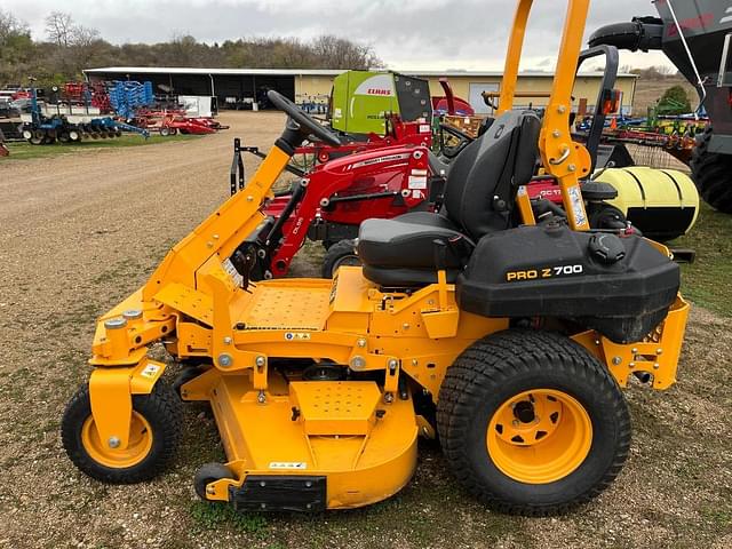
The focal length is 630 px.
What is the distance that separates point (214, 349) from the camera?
9.72ft

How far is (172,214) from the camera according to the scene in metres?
9.69

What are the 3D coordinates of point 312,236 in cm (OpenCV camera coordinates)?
(-50, -36, 593)

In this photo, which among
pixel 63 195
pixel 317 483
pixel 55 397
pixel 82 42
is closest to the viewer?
pixel 317 483

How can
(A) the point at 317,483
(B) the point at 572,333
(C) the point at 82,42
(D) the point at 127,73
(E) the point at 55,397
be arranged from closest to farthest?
(A) the point at 317,483, (B) the point at 572,333, (E) the point at 55,397, (D) the point at 127,73, (C) the point at 82,42

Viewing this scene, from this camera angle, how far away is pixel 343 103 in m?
11.9

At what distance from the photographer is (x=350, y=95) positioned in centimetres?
1182

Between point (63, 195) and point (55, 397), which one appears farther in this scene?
point (63, 195)

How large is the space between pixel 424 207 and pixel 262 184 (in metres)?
2.71

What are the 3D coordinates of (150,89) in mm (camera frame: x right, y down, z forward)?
(-10606, -9087, 30891)

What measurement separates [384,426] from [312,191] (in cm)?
293

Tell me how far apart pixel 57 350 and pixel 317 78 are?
50.9 meters

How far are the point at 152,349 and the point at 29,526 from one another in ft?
6.11

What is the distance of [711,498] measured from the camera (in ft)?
9.63

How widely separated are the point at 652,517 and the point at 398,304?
4.82ft

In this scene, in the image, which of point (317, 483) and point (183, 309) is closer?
point (317, 483)

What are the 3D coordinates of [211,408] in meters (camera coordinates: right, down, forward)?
(-0.88, 0.76, 3.57)

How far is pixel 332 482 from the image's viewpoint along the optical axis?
2.55 metres

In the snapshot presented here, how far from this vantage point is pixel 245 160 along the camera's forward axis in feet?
58.5

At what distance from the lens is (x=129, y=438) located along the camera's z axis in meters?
2.93

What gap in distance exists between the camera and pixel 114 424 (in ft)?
9.22

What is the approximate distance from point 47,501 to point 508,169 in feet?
8.46

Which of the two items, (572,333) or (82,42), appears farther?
(82,42)
